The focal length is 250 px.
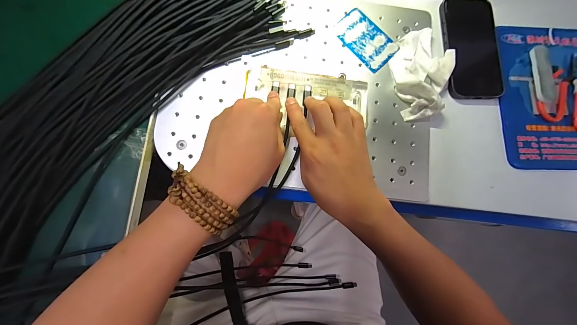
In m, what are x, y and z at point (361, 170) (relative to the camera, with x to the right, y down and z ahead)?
(0.076, 0.008, 0.263)

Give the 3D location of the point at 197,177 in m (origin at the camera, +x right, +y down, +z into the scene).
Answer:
(-0.077, 0.013, 0.214)

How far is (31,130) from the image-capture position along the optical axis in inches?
10.50

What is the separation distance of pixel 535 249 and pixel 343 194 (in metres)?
1.445

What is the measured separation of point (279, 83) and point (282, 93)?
0.015 meters

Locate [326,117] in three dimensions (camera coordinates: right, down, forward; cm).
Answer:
(3.9, -4.7, 26.1)

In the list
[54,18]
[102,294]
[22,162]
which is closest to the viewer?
[102,294]

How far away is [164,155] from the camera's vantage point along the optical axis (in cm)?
30.1

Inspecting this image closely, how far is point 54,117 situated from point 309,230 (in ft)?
1.445

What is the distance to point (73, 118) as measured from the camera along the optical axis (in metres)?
0.278

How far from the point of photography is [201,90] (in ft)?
1.046

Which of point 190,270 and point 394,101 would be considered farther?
point 190,270

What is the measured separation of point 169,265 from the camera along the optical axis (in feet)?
0.659

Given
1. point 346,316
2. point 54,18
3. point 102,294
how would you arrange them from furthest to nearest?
point 54,18
point 346,316
point 102,294

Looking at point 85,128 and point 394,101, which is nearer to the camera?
point 85,128

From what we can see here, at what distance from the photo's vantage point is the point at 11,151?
0.856ft

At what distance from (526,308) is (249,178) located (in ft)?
5.293

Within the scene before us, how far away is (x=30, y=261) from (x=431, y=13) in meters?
0.580

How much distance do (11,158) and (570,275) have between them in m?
1.822

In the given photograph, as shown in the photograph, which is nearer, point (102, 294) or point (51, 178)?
point (102, 294)

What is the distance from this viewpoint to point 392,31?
1.147 ft

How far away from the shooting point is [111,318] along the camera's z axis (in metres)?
0.183

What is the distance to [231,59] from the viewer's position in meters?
0.325
